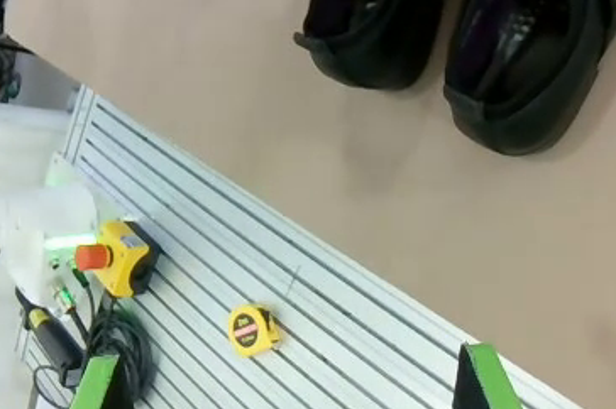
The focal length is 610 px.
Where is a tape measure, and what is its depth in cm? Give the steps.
Pixel: (254, 332)
Opposite edges: (245, 306), (260, 353)
Size in pixels = √((260 - 245)² + (353 - 306)²) = 49 px
Real size ≈ 5.6 cm
Depth = focal length · real size / size in pixels = 610 · 5.6 / 49 = 69.7 cm
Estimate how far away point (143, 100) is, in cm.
63.7
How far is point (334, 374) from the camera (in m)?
0.63
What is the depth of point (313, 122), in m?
0.49
